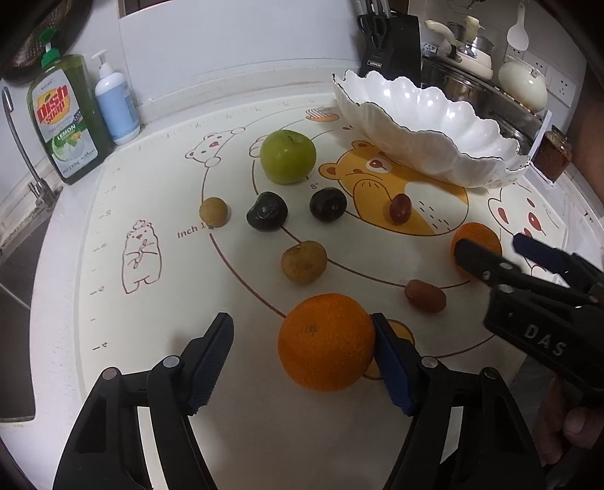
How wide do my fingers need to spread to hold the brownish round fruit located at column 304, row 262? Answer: 2.8 centimeters
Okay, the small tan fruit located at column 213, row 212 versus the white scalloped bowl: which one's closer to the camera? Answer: the small tan fruit
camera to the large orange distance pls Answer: 9.1 centimeters
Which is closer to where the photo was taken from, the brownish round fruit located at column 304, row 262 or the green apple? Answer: the brownish round fruit
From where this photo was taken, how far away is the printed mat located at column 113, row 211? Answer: 19.0 centimeters
